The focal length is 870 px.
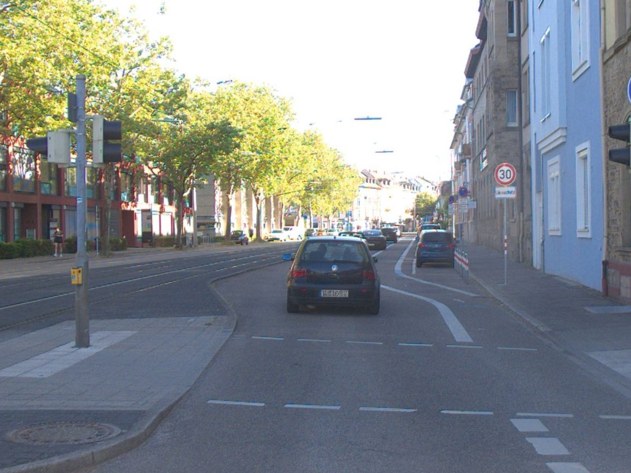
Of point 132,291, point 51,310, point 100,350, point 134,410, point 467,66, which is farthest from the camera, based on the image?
point 467,66

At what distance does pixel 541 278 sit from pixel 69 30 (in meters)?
23.5

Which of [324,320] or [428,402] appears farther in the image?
[324,320]

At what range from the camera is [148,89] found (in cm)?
5253

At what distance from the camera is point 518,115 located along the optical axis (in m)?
36.0

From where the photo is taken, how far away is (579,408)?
7701 mm

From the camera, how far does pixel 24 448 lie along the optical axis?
6.00m

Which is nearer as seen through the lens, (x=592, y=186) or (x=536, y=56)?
(x=592, y=186)

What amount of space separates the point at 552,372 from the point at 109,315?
8394 mm

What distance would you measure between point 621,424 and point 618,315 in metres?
8.46

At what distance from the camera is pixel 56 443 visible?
244 inches

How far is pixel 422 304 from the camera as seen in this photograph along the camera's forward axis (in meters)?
18.3

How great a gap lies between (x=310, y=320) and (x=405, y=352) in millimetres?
3916

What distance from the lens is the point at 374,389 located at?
8.67 metres

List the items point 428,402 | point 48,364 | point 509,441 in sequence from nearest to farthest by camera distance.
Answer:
1. point 509,441
2. point 428,402
3. point 48,364

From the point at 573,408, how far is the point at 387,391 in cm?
185

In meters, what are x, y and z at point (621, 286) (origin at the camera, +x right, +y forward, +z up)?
(6.34, 17.66, -0.99)

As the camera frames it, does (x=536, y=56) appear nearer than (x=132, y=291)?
No

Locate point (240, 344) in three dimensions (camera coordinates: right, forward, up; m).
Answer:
(-1.00, 11.84, -1.39)

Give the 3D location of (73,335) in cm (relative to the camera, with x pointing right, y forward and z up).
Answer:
(-337, 1257, -132)

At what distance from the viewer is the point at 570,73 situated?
23.2 metres

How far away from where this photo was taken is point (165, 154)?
6700cm

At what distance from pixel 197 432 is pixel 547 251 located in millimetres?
23061
